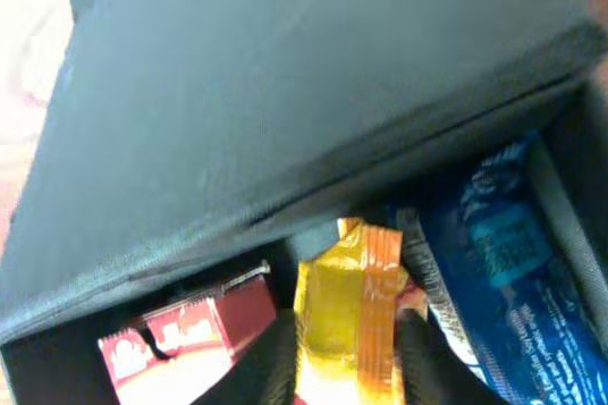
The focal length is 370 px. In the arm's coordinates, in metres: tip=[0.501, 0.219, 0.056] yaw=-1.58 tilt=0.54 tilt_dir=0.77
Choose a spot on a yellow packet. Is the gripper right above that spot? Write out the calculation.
Yellow packet: pixel (348, 296)
Where the gripper would land: (344, 337)
Offset right in the picture ≈ 0.003 m
Offset up in the picture ≈ 0.012 m
Picture right, in the arm's axes = (cos(yaw), sin(yaw)) = (cos(-1.58), sin(-1.58)) = (-0.009, -1.000)
Picture up, in the arm's axes = (-sin(yaw), cos(yaw)) = (1.000, -0.009)
Move = offset right × picture right + offset up × picture up = 0.003 × (-0.009, -1.000) + 0.012 × (1.000, -0.009) = (0.012, -0.003) m
Goal = tip + move = (0.501, 0.219) + (0.012, -0.003) = (0.513, 0.216) m
Length of the move = √(0.012² + (-0.003)²) = 0.012 m
Lined up (within 0.02 m)? 0.012 < 0.02, so yes
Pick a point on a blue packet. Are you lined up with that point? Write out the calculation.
Blue packet: pixel (507, 261)
Where the gripper would land: (344, 337)
Offset right in the picture ≈ 0.039 m
Offset up in the picture ≈ 0.019 m
Picture right, in the arm's axes = (cos(yaw), sin(yaw)) = (cos(-1.58), sin(-1.58)) = (-0.009, -1.000)
Picture up, in the arm's axes = (-sin(yaw), cos(yaw)) = (1.000, -0.009)
Move = offset right × picture right + offset up × picture up = 0.039 × (-0.009, -1.000) + 0.019 × (1.000, -0.009) = (0.019, -0.039) m
Goal = tip + move = (0.501, 0.219) + (0.019, -0.039) = (0.520, 0.180) m
Length of the move = √(0.019² + (-0.039)²) = 0.043 m
Lined up (within 0.02 m)? 0.043 ≥ 0.02, so no
